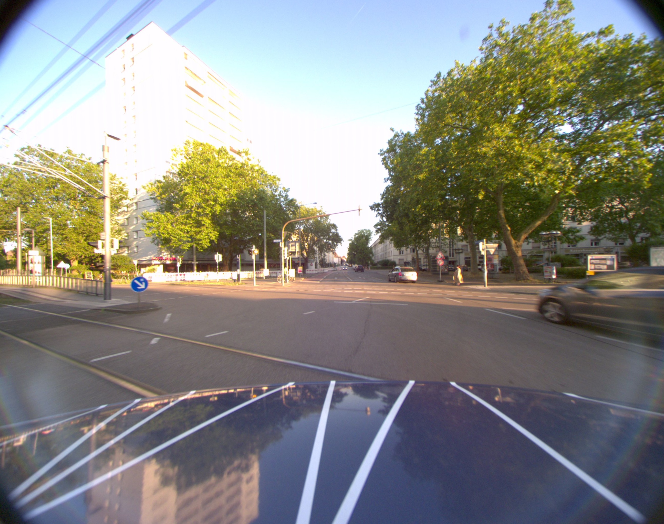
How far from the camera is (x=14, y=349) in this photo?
513 cm

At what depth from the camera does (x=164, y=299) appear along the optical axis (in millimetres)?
12714

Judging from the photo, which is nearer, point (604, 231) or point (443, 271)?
point (443, 271)

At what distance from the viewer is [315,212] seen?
57963 millimetres

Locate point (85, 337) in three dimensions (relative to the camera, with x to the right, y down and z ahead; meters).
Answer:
(-6.21, 1.83, 5.84)

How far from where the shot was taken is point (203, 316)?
26.3 ft

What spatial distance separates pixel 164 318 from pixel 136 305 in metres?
4.46

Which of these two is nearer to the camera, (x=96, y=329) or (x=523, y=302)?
(x=96, y=329)

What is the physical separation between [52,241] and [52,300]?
36.1 meters

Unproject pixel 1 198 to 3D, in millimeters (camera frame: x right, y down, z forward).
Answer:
(-49472, -9888, 34764)

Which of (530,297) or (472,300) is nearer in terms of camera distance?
(472,300)

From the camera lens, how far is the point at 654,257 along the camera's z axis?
1360 centimetres

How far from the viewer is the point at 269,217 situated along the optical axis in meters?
36.3

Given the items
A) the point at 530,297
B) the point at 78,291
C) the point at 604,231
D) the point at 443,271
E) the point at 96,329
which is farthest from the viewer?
the point at 604,231

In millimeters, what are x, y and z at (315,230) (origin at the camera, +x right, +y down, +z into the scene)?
(-4266, -8467, 57441)

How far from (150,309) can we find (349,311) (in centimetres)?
766

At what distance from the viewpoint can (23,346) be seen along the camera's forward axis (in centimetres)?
529

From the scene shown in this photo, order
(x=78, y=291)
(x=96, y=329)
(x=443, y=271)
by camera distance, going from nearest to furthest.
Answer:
(x=96, y=329), (x=78, y=291), (x=443, y=271)

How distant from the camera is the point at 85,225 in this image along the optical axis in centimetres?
4130

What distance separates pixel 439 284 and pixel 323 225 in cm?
4702

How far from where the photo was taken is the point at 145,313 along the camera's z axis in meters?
8.25

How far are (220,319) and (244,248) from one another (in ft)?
153

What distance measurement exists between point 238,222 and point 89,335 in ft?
106
